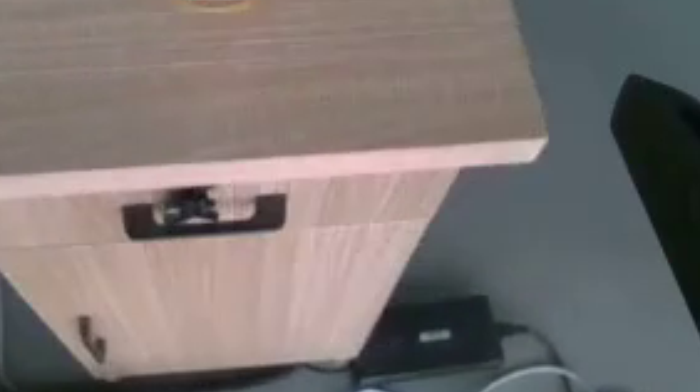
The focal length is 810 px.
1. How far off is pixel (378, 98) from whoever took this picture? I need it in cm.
Pixel (378, 98) sits about 46.1 centimetres away.
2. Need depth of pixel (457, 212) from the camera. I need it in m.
Around 1.253 metres.
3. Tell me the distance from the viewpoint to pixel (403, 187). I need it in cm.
That's 53.5 centimetres.
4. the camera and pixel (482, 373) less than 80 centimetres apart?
No
